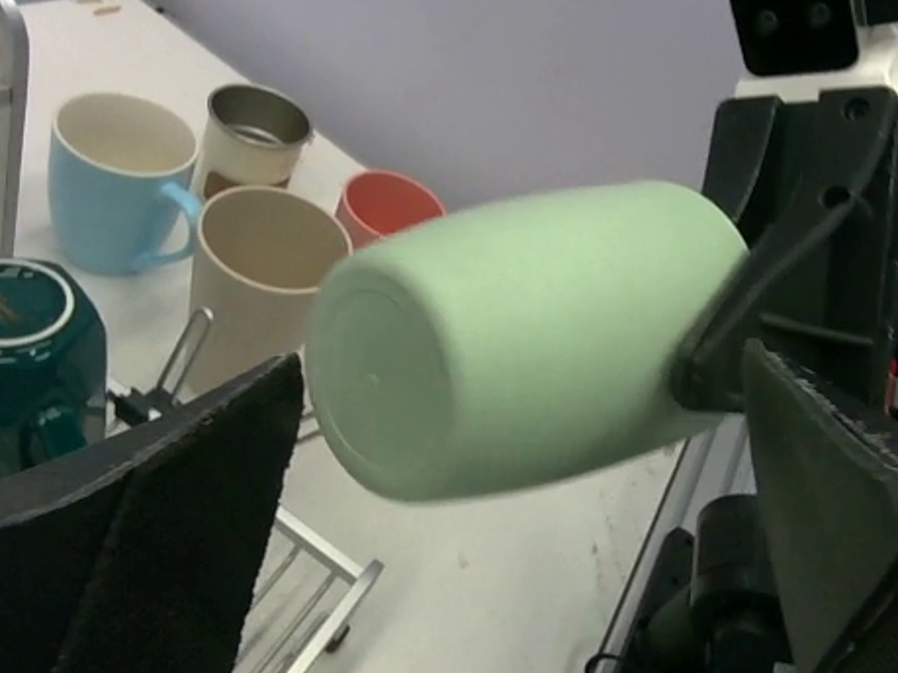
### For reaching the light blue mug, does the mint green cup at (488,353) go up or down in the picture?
up

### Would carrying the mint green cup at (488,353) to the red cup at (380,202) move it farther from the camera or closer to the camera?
farther

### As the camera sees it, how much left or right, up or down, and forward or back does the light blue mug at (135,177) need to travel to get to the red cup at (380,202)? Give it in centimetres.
right: 11.8 cm; down: 0.2 cm; forward: 12.4 cm

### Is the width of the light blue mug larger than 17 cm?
no

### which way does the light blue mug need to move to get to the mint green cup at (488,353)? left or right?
right

